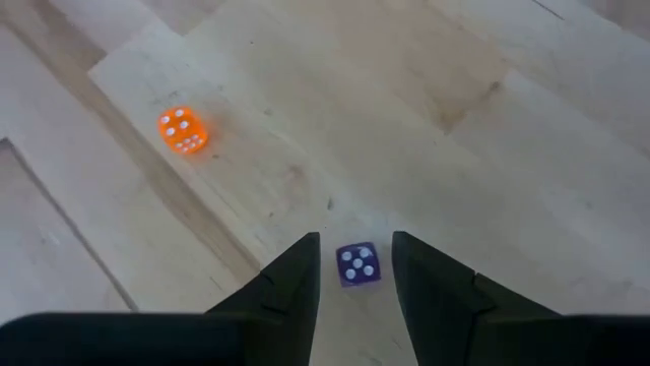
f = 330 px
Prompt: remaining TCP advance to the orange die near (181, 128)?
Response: That'd be 3.3 cm.

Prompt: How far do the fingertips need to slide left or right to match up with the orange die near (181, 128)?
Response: From here, 6.8 cm left.

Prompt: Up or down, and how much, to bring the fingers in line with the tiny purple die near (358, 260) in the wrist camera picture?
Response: 1.0 cm down.

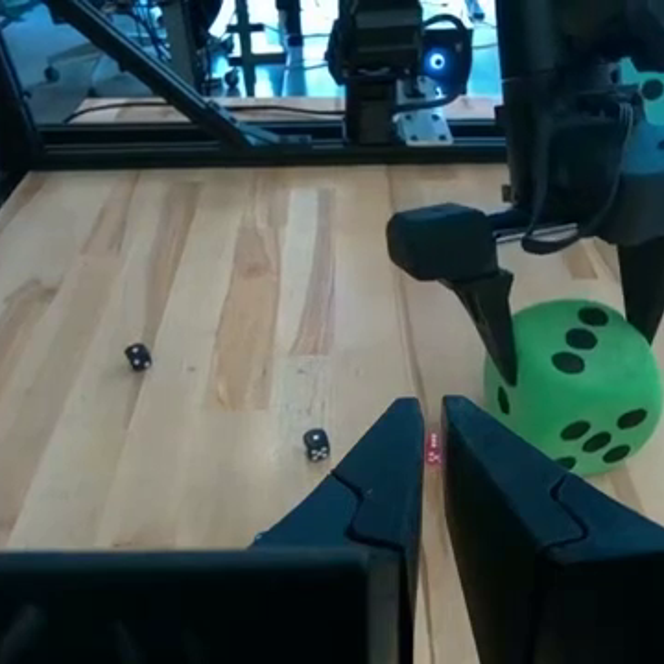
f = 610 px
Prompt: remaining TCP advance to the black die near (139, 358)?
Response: That'd be 28.1 cm.

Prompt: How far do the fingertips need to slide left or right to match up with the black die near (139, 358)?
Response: From here, 17.9 cm left.

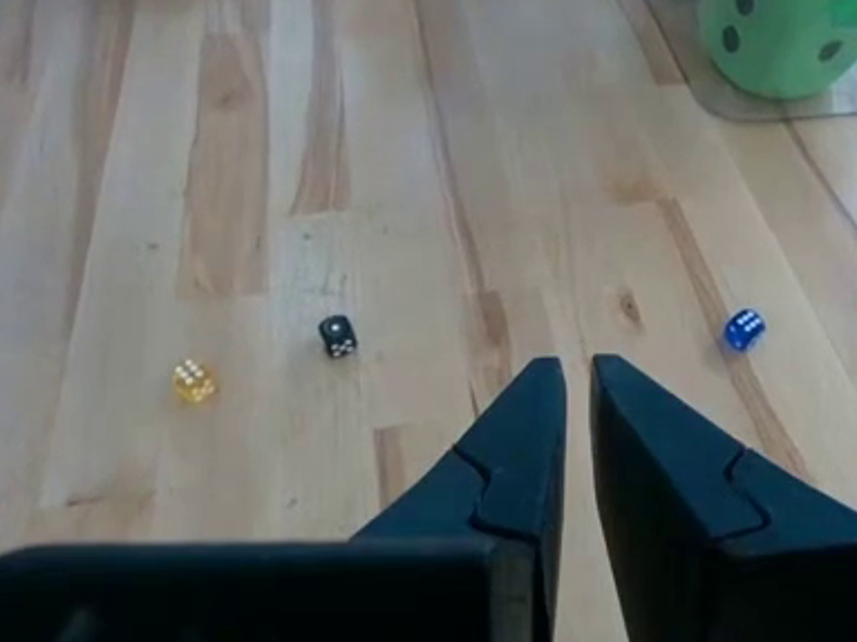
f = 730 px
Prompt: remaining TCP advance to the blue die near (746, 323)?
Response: That'd be 21.6 cm.

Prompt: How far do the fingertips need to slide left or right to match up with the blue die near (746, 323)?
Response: From here, 9.3 cm right.

